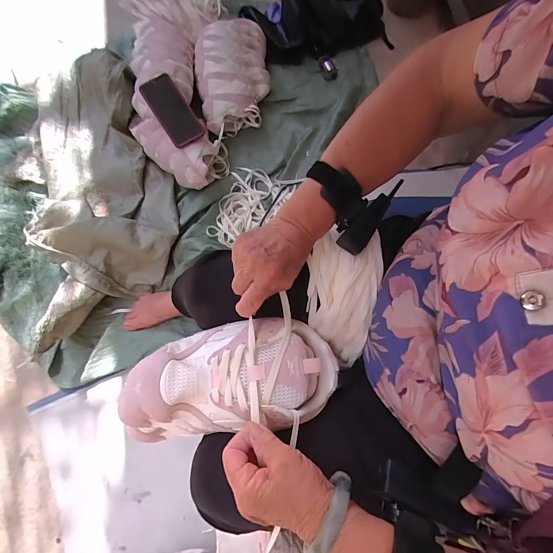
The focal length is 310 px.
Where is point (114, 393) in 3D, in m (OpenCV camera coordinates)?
(-0.374, 0.271, 0.717)

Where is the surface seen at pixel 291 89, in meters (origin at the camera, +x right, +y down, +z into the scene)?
(0.047, -0.566, 0.949)

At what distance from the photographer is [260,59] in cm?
90.3

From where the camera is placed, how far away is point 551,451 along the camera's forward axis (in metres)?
0.170

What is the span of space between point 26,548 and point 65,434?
22.4cm

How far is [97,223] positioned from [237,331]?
50.2 cm

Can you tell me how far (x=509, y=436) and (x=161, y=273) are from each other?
71.1cm

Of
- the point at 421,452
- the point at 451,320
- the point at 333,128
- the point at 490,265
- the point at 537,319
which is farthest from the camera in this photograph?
the point at 333,128

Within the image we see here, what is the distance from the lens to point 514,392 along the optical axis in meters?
0.187

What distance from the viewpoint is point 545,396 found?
0.171m

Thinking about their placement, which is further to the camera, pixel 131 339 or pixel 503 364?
pixel 131 339

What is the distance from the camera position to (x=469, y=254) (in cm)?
22.2

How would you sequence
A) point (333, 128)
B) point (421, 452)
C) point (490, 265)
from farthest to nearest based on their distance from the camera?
point (333, 128) → point (421, 452) → point (490, 265)

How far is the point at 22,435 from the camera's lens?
70.9 centimetres

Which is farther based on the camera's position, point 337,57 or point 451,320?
point 337,57

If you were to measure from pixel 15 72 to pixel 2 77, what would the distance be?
0.041 meters

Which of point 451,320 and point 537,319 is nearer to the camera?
point 537,319

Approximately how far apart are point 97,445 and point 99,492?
0.313 ft

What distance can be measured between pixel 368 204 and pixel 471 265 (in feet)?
0.510

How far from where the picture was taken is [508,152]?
0.728ft

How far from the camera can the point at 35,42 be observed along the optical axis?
37.97 inches

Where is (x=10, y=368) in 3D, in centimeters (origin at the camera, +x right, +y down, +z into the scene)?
(-63.9, 22.3, 75.3)

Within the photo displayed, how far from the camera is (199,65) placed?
85.2 centimetres
